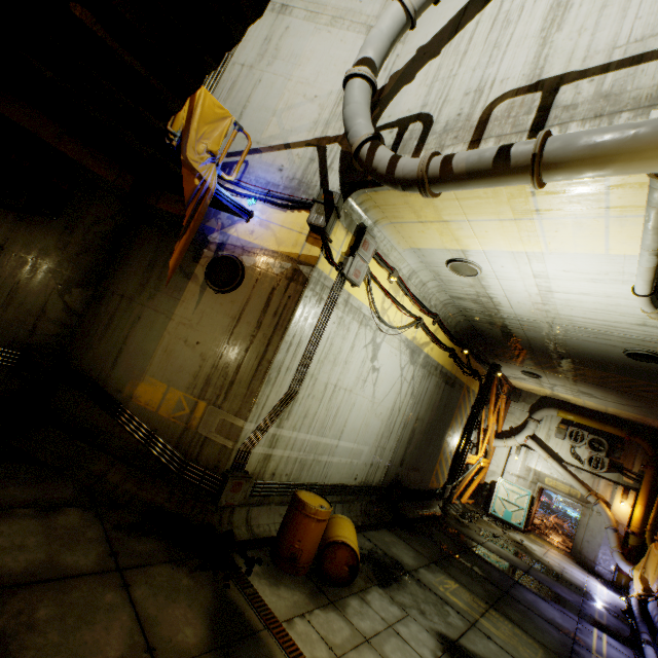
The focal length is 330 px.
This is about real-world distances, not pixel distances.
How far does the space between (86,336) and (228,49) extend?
5.88 metres

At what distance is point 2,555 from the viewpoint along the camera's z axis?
3908 millimetres

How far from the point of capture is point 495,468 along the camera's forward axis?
62.0 feet

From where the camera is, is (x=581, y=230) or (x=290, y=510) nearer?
(x=581, y=230)

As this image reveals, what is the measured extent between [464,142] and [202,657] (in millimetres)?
7782

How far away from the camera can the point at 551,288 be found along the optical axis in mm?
7348

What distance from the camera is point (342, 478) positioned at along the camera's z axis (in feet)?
28.9

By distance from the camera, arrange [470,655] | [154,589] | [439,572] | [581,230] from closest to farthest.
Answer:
1. [154,589]
2. [581,230]
3. [470,655]
4. [439,572]

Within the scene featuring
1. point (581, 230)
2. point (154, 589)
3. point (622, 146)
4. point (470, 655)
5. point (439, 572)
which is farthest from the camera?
point (439, 572)

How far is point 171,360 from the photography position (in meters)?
6.56

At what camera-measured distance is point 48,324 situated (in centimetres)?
659

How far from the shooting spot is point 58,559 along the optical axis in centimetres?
416

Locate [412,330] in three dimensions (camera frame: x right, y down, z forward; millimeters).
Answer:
(2509, 46, 9852)

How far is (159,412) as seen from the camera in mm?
6391

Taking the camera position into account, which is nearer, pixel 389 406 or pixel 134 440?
pixel 134 440

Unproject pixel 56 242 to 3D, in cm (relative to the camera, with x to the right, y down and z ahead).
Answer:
(-532, -169, 642)

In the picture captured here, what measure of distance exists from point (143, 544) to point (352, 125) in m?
7.62

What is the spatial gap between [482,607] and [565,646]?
1927 mm

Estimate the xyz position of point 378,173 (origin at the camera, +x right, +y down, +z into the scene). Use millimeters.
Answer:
(821, -2565, 5418)

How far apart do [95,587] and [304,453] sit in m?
4.23

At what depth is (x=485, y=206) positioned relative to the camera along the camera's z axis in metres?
5.66

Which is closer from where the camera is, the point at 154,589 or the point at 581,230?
the point at 154,589

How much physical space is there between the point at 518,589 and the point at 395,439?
521cm
